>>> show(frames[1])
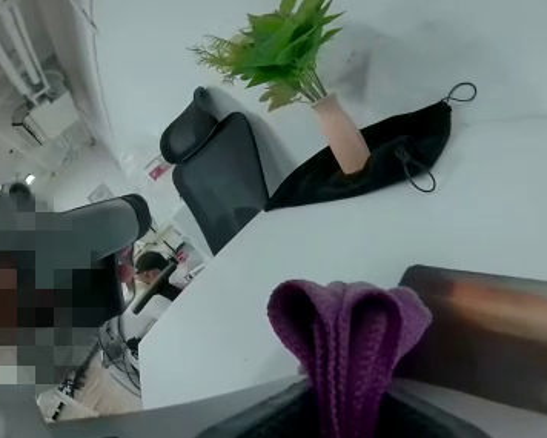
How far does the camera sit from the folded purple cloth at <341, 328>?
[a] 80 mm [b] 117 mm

a

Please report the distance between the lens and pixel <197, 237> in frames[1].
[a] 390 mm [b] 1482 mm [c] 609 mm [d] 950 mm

b

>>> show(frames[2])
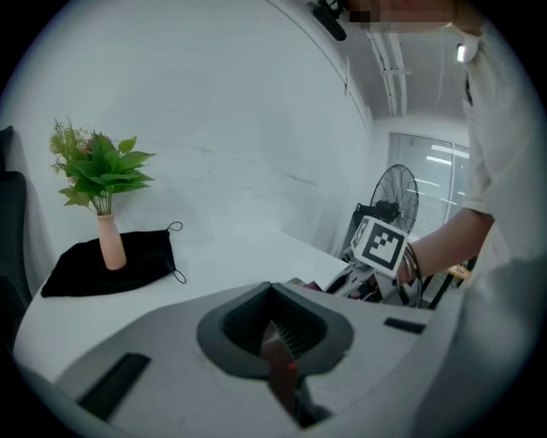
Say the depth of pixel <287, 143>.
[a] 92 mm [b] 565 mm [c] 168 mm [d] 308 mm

b

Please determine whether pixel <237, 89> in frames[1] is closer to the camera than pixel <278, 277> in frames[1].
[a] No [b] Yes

a

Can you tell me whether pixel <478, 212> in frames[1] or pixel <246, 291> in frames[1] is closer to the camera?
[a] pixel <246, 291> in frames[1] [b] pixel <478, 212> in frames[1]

b

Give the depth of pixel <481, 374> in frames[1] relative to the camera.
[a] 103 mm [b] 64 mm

b

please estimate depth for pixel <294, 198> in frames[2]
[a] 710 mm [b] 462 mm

a

